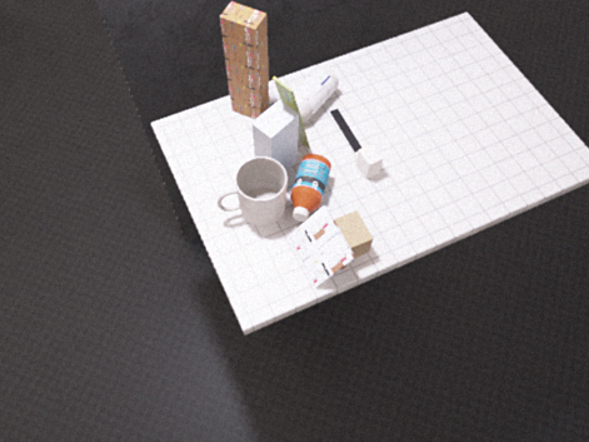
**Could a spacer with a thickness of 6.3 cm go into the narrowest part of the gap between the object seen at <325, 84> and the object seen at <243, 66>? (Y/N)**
N

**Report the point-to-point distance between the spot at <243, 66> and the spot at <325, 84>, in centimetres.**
19.6 cm

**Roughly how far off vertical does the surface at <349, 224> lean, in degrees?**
90 degrees

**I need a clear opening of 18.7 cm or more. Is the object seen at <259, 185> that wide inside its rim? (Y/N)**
N

